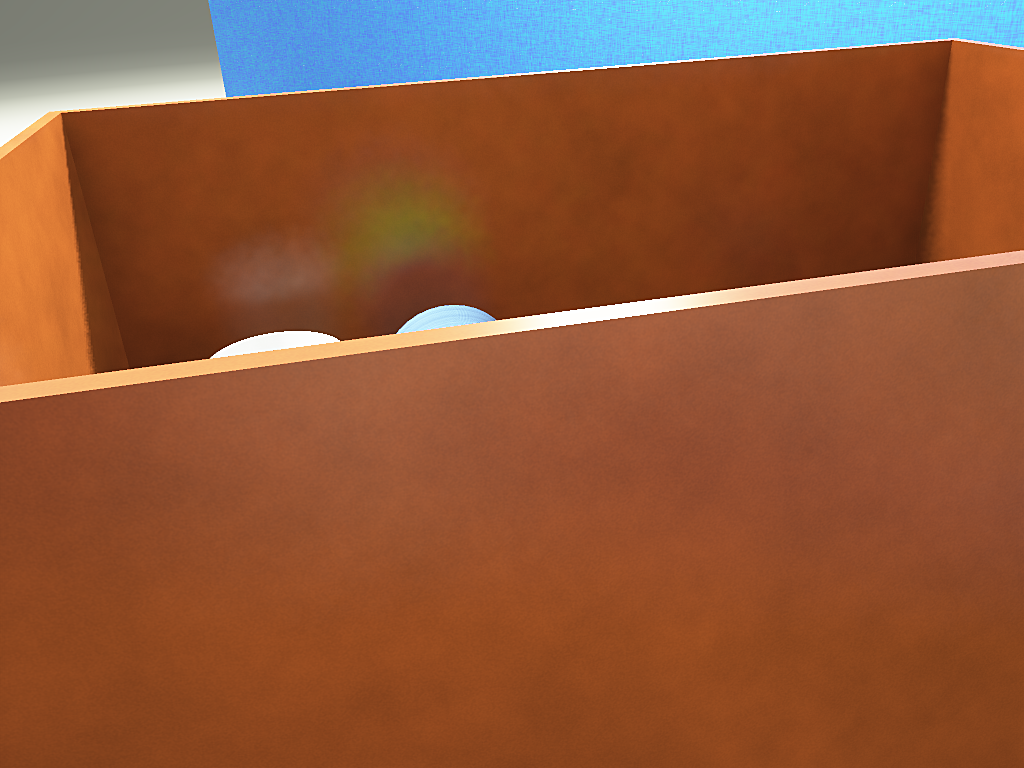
Q1. If I'm looking through this camera, how far away is the spot at x=606, y=346, in mm? Use a full sentence.
A1. The camera sees the spot at x=606, y=346 at a depth of 208 mm.

Q2. Now find how far the spot at x=263, y=68 is from the spot at x=191, y=549. (in mm) Use a full sentence.
A2. The distance from the spot at x=191, y=549 to the spot at x=263, y=68 is 5371 mm.

Q3. Depth of the spot at x=620, y=242 from the viewer, in mm? Use a full sentence.
A3. Seen from the camera, the spot at x=620, y=242 lies at a depth of 627 mm.

Q4. the depth at the spot at x=558, y=306, in mm? Use a full sentence.
A4. The distance from the camera to the spot at x=558, y=306 comes out to 637 mm.

Q5. Would the spot at x=240, y=623 be farther from the viewpoint than the spot at x=814, y=563? Yes or no?
A5. No

Q6. How far away from the viewer does the spot at x=263, y=68 sit, in mm? Use a full sentence.
A6. Looking through the camera, the spot at x=263, y=68 is about 5067 mm away.

Q7. How far off is the spot at x=606, y=346 from the spot at x=558, y=306, in mm? Use a full sentence.
A7. In the real scene, the spot at x=558, y=306 and the spot at x=606, y=346 are separated by 432 mm, point to point.

